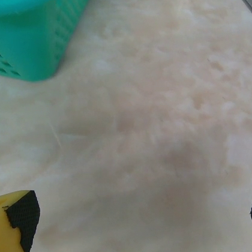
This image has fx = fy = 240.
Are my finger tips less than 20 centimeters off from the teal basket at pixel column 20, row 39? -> yep
